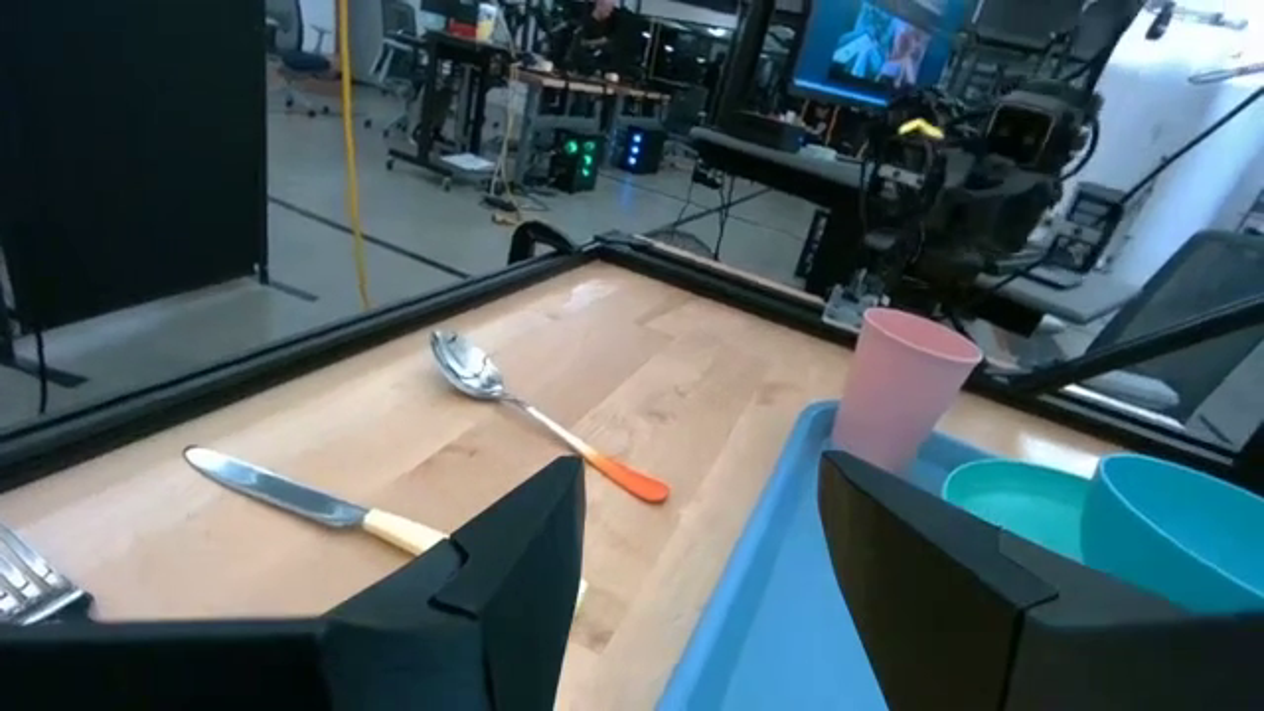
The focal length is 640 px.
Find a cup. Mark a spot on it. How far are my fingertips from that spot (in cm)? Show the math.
Where the fingertips would meet: pixel (696, 473), depth ≈ 11.0 cm
Cup: pixel (907, 386), depth ≈ 42.3 cm
Forward = object depth - fingertip depth = 42.3 - 11.0 = 31.3 cm
Right of the fingertips ≈ 16.9 cm
Down from the fingertips ≈ -0.3 cm
Total distance = √(forward² + right² + down²) = √(31.3² + 16.9² + (-0.3)²) = 35.6 cm
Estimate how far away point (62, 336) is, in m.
1.72
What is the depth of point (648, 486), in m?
0.39
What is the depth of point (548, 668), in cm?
8.1
